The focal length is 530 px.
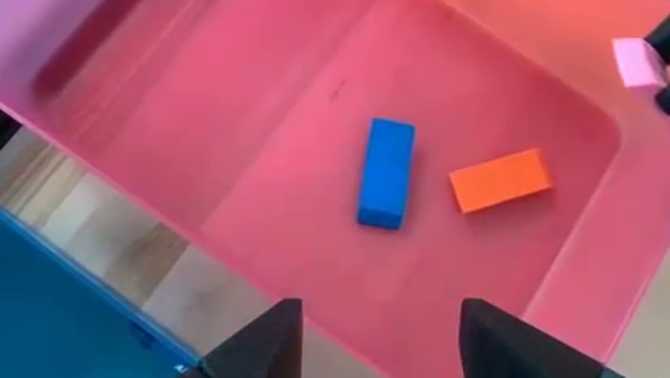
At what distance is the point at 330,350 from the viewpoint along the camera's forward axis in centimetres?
23.0

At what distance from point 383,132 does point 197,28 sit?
0.341 ft

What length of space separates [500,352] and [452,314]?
16.0 cm

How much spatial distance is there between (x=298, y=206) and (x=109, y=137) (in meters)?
0.092

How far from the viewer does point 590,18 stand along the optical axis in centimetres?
24.2

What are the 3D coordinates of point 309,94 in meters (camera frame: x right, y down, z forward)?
(-0.012, -0.045, 0.261)

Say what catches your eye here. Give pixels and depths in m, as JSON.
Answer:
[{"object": "blue eraser", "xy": [385, 175], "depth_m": 0.243}, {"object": "orange-red eraser", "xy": [500, 181], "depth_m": 0.246}]

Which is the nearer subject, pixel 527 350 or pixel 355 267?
pixel 527 350

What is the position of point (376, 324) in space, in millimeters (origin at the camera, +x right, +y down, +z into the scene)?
(19, 61, 234)

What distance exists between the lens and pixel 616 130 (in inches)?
10.56

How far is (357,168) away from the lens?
0.253 m

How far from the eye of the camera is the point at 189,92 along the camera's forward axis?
25.6 centimetres

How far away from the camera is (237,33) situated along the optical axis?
0.266 m

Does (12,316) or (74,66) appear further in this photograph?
(74,66)

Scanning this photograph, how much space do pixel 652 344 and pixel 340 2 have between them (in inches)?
8.82

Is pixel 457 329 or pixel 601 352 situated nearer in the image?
pixel 601 352

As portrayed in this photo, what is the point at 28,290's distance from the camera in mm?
226

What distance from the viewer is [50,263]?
0.755 feet
